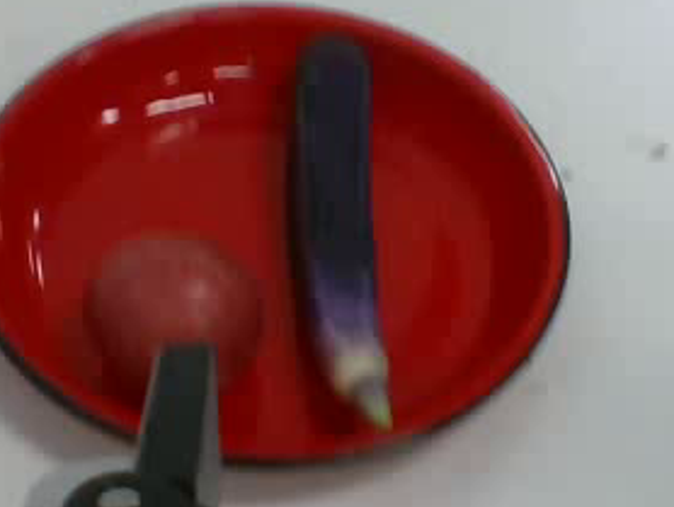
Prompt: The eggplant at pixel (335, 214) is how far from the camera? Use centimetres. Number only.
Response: 57.8

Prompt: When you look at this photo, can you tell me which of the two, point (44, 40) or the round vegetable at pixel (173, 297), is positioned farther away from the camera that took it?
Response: point (44, 40)

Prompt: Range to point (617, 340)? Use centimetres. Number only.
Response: 59.9

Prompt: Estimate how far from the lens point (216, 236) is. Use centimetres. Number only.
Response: 61.7

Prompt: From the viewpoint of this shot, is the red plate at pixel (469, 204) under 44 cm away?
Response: Nope

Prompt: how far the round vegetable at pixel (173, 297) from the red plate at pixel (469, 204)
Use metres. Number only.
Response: 0.164

